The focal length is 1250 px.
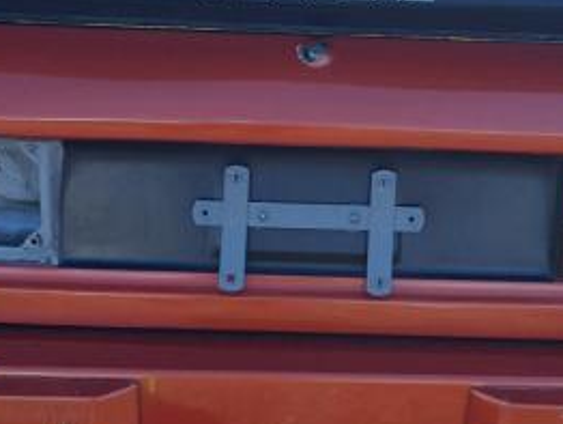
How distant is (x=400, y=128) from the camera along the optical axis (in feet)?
6.78

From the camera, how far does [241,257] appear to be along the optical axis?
84.6 inches

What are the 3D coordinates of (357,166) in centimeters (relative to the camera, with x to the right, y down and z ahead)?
(13, -8, 213)

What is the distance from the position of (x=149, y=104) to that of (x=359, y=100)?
352 mm

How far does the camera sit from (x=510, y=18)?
206cm

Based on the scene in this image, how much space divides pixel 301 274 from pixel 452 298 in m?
0.26

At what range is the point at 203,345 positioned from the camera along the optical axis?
220 centimetres

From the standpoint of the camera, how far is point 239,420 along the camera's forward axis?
7.20 feet

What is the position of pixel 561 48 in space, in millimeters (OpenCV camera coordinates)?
(480, -280, 2121)

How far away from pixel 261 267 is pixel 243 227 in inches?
3.4

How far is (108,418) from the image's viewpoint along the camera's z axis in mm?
2162

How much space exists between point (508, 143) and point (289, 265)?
433 millimetres

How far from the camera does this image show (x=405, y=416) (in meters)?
2.20

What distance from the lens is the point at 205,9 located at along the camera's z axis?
6.73 feet

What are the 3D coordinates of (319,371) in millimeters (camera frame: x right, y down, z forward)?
(65, 275, 2180)

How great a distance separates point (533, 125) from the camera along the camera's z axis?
208cm

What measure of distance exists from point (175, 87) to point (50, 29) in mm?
243

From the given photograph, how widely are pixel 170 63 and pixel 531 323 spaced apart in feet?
2.54
